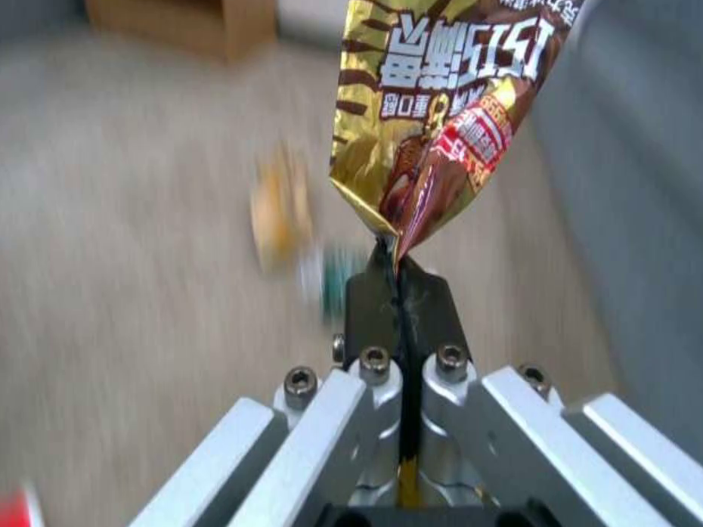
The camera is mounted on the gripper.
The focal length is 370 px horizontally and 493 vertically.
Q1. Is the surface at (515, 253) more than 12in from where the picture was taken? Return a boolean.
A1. true

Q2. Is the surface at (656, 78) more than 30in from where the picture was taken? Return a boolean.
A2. false

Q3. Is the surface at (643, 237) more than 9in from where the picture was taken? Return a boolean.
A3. true

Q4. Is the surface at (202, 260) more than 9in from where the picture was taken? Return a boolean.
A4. true

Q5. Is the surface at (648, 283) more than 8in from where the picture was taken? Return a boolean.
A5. true

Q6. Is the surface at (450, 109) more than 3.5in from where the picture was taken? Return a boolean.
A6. true

